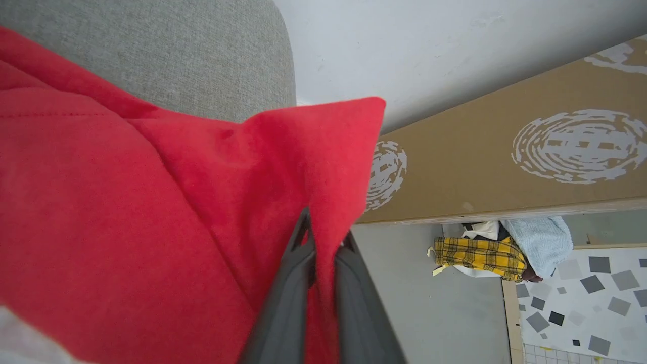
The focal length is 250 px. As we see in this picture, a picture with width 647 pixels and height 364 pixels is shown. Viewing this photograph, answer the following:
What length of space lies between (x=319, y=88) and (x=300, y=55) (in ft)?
0.392

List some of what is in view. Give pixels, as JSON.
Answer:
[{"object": "cardboard box", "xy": [506, 151]}]

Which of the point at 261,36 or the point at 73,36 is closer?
the point at 73,36

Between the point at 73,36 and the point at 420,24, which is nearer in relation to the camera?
the point at 73,36

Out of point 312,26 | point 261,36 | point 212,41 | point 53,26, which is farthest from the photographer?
point 312,26

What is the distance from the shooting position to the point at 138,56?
0.503 ft

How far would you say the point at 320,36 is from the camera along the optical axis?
1.513 ft

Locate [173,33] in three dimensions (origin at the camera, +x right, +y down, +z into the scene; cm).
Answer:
(-10.7, -10.6, 17.4)

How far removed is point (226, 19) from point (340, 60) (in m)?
0.355

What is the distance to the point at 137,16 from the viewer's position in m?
0.159

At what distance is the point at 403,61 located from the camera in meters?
0.542

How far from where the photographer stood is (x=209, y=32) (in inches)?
7.73

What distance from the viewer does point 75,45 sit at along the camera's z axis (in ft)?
0.428

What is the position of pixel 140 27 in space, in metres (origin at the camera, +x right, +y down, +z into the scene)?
(-0.119, -0.101, 0.159)

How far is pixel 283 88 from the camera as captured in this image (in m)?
0.251

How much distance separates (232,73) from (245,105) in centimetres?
2.9

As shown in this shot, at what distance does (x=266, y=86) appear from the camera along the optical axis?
0.227 m

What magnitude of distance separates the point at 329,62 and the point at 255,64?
34.6 centimetres
